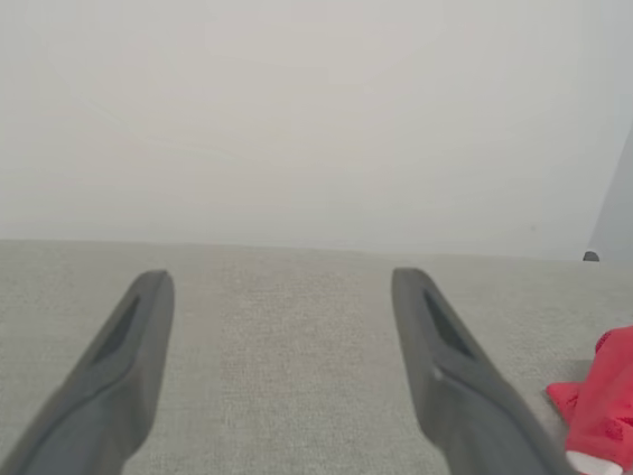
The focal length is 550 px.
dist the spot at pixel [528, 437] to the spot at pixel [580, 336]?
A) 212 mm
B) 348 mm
B

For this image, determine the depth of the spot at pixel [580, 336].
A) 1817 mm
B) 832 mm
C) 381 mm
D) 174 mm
C

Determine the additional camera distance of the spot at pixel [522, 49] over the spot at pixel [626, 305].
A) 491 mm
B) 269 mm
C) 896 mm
B

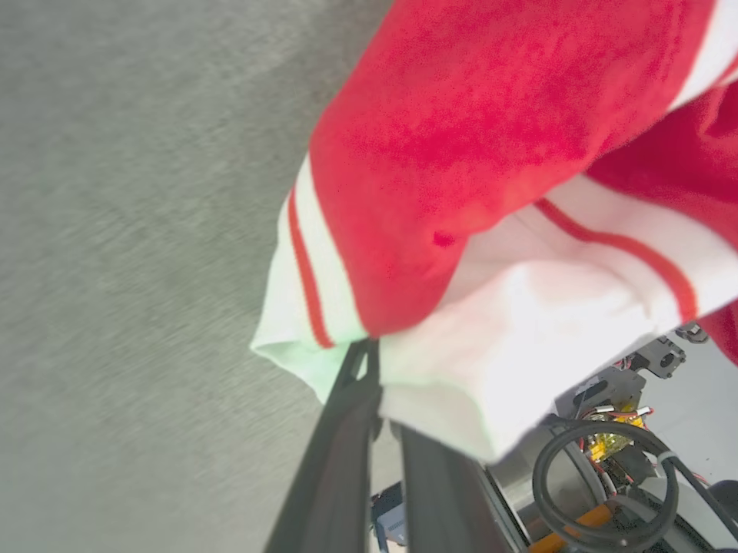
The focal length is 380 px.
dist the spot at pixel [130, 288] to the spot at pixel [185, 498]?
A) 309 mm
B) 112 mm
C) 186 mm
B

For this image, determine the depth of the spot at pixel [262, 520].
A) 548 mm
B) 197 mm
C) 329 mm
B

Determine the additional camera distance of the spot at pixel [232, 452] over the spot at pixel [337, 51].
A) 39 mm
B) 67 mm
B

